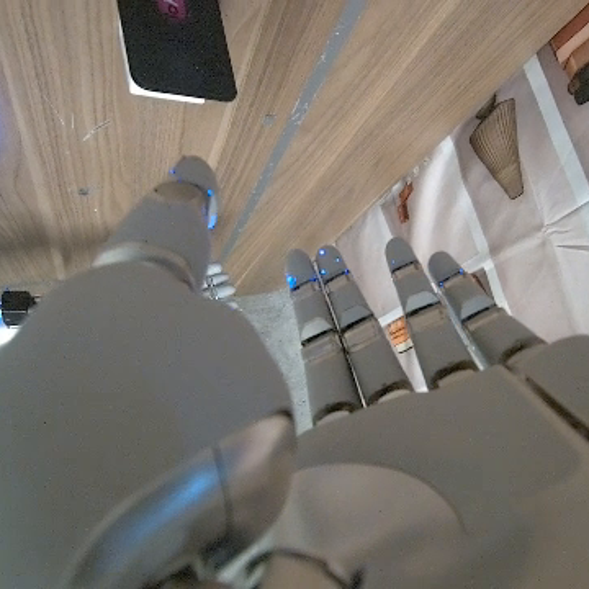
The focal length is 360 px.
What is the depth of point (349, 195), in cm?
64.8
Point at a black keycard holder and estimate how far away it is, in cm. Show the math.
Location: (177, 46)
Edges: (125, 51), (228, 51)
Size in pixels = 228 - 125 = 103 px
Actual size ≈ 6.4 cm
Distance = focal length · actual size / size in pixels = 360 · 6.4 / 103 = 22.4 cm
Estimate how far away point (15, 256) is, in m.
0.503
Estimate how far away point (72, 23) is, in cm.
26.2
